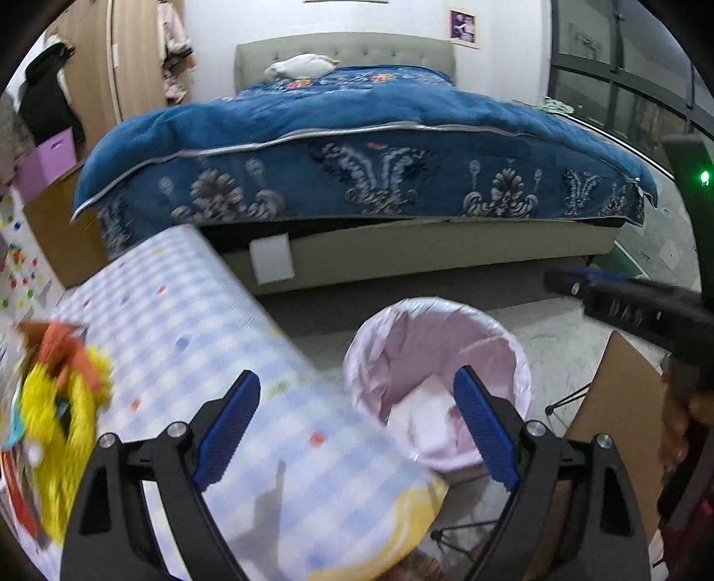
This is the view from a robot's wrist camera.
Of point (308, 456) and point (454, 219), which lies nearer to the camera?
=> Point (308, 456)
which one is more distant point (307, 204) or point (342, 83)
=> Point (342, 83)
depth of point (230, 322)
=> Approx. 230 millimeters
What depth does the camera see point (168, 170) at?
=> Approx. 366 millimeters
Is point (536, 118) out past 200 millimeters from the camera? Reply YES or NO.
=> YES
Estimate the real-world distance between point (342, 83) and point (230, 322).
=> Approx. 1857 millimeters
